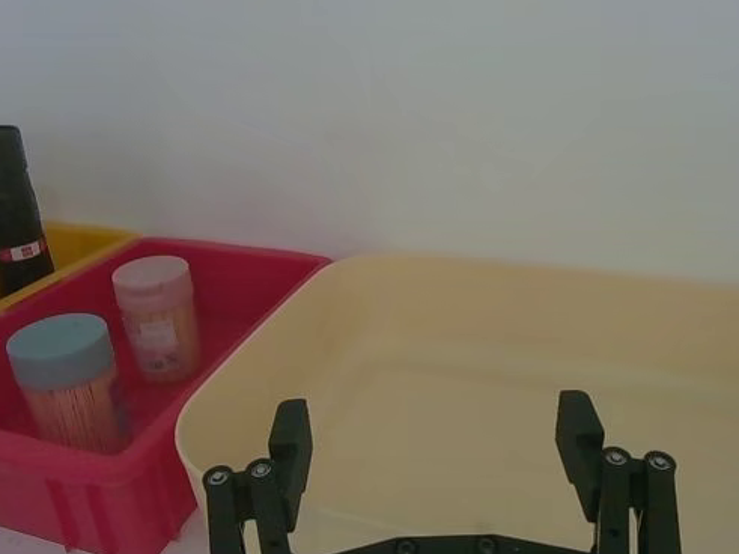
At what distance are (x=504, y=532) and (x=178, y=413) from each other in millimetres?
170

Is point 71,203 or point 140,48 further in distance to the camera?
point 71,203

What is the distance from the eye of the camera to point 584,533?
285 mm

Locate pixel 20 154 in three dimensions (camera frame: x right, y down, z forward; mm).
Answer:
(-255, -90, 447)

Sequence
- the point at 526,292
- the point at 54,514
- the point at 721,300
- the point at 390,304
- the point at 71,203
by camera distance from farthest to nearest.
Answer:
the point at 71,203
the point at 390,304
the point at 526,292
the point at 721,300
the point at 54,514

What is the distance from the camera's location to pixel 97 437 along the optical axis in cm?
33.9

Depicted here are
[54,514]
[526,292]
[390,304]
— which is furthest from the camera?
[390,304]

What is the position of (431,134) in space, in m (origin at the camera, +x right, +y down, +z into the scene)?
(0.043, -0.098, 0.408)

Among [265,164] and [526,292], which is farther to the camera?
[265,164]

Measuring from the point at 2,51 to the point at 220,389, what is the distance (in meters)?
0.383

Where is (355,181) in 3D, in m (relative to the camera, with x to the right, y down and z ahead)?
(-0.009, -0.071, 0.440)

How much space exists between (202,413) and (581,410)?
18.2 cm

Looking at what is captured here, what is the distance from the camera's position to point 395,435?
1.202 feet

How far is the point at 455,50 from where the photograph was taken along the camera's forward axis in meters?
0.379

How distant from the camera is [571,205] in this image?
0.396 metres

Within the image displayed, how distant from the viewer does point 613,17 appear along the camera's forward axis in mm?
342

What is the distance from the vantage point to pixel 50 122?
509 millimetres

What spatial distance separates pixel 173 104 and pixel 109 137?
7.2cm

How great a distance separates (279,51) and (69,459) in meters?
0.292

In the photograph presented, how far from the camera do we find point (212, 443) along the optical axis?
0.282 metres

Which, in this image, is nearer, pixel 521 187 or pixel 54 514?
pixel 54 514

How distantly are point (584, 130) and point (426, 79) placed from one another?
0.356ft

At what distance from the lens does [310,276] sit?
438 mm
